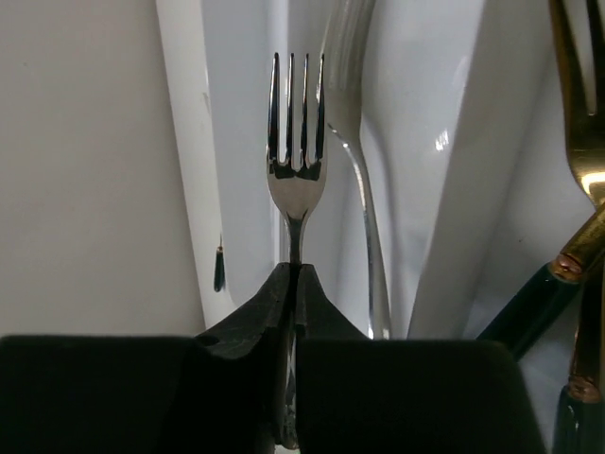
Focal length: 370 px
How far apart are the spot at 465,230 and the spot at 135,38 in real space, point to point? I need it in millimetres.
552

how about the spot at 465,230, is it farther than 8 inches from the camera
no

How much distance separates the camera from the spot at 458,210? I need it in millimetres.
107

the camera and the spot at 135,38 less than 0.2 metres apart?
no

